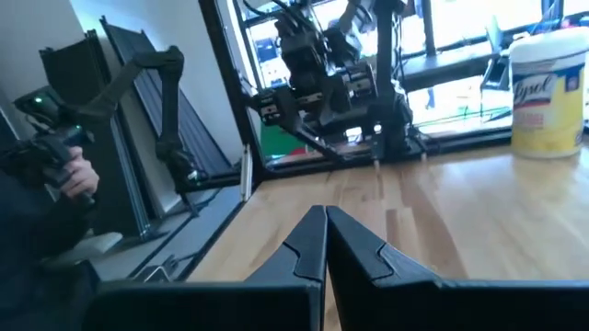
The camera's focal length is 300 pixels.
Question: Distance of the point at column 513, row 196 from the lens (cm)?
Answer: 46.6

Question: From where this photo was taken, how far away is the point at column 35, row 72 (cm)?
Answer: 230.6

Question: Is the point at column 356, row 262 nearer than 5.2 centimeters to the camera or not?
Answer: No

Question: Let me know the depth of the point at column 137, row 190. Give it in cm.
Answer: 261.8

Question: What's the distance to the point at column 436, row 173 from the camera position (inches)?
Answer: 23.8

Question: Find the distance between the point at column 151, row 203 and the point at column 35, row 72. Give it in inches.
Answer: 53.7

